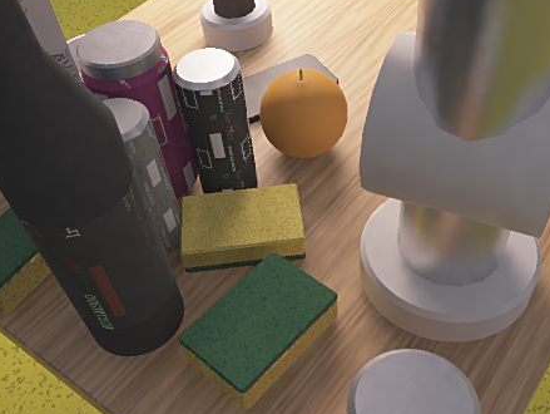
<question>What's the distance to the bottle @ 54,148 from the camera position? Use a full sentence.</question>
<answer>In camera coordinates, the bottle @ 54,148 has a depth of 32.1 centimeters.</answer>
<question>How far away from the viewer does point 3,65 sit? Use a full sentence.</question>
<answer>The z-distance from the camera to point 3,65 is 30.1 centimeters.</answer>
<question>Say whether the sponge @ 241,227 is located less than 20 centimeters from the camera that shot this. (Y/N)</question>
<answer>N.</answer>
<question>Checking: how far is the can @ 216,119 from my camera right now? Use a full sentence.</question>
<answer>The can @ 216,119 sits 48.6 centimeters from the camera.</answer>
